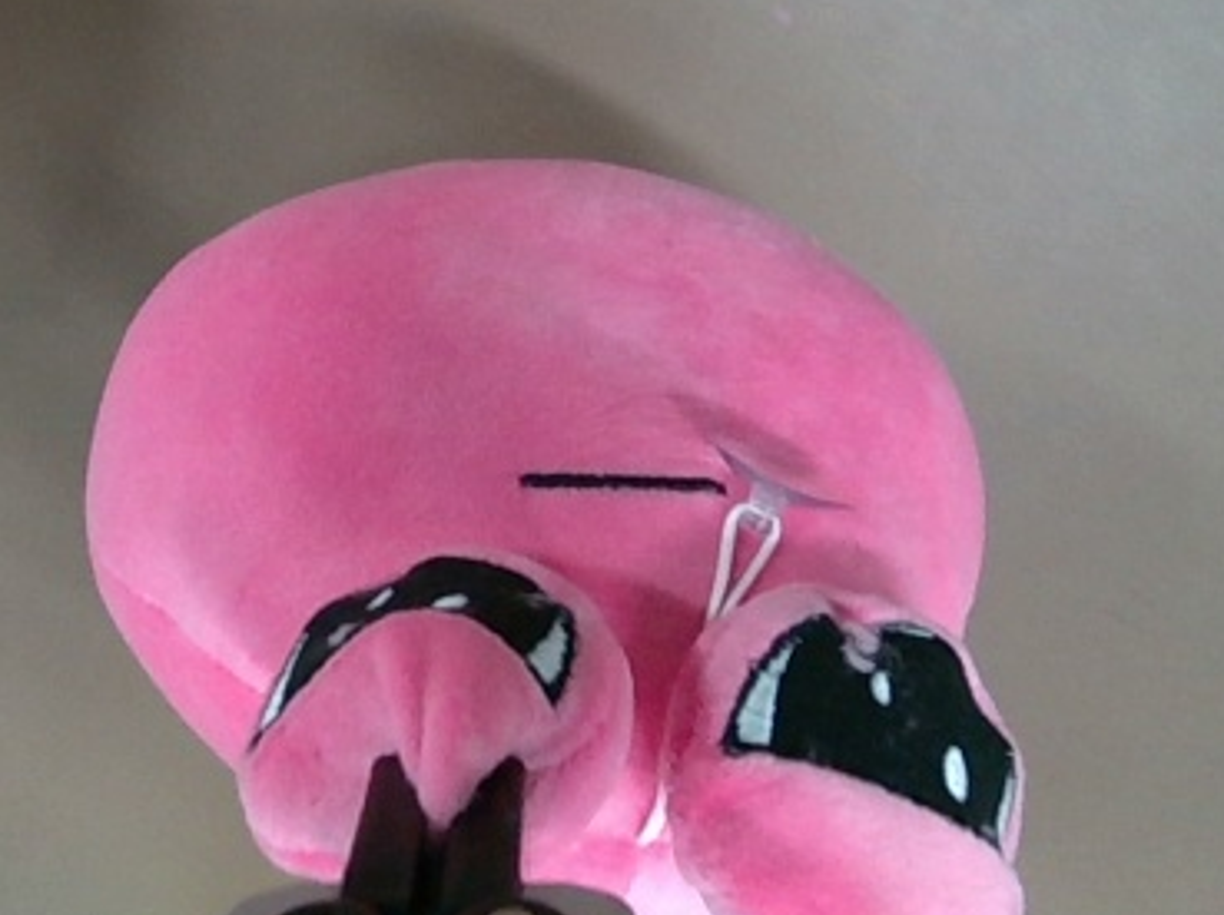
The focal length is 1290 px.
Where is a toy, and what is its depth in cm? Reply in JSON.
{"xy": [542, 462], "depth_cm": 20.8}
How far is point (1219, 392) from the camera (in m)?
0.446
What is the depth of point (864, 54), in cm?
43.6
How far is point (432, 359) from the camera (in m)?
0.220
